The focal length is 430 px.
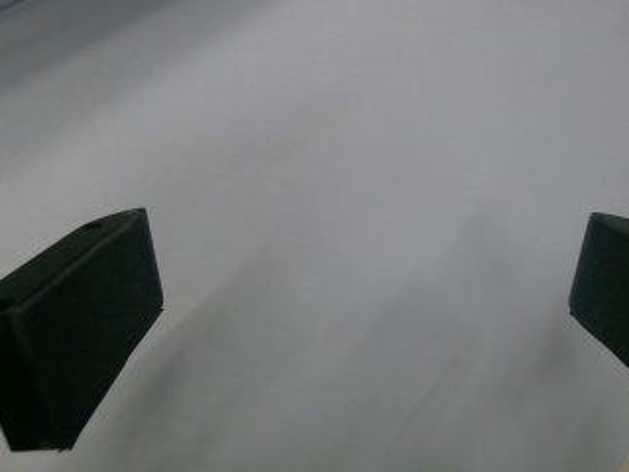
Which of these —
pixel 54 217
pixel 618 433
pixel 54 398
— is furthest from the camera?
pixel 54 217

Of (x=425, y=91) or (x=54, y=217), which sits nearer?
(x=54, y=217)

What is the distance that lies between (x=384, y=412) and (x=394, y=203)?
62mm

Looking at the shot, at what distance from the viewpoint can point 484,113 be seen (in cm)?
15.1

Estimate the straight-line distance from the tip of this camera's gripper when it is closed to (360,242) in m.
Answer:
0.02

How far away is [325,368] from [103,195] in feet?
0.28

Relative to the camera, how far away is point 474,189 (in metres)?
0.14

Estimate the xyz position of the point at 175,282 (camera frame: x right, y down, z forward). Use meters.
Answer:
(-0.039, 0.013, 0.123)

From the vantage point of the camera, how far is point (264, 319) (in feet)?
0.39

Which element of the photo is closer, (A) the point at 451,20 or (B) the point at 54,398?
(B) the point at 54,398

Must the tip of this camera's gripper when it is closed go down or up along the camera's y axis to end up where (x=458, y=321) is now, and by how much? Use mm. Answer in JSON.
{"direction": "down", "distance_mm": 29}

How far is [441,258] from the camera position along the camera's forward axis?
0.13 m

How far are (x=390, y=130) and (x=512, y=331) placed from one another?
76 mm

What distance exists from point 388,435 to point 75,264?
0.08 meters

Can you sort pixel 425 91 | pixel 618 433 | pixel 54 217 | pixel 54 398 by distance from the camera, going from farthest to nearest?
1. pixel 425 91
2. pixel 54 217
3. pixel 618 433
4. pixel 54 398

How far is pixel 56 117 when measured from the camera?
0.490 ft

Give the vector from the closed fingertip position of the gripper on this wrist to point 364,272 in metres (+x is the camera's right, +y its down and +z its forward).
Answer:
(0.004, 0.015, 0.017)

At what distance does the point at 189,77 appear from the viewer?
0.516 feet

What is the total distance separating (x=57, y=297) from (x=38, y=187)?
0.295 feet

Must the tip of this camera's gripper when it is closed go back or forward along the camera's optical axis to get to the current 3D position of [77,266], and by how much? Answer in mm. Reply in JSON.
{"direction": "back", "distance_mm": 38}

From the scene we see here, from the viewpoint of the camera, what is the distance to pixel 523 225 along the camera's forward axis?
131mm

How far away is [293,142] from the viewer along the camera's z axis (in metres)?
0.14

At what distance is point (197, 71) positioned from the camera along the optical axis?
6.24 inches

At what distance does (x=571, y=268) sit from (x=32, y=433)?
13.5cm

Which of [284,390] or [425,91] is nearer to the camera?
[284,390]

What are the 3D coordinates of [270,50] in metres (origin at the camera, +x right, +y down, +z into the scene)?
(-0.017, -0.071, 0.163)

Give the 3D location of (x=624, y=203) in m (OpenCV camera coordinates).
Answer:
(0.102, -0.011, 0.135)
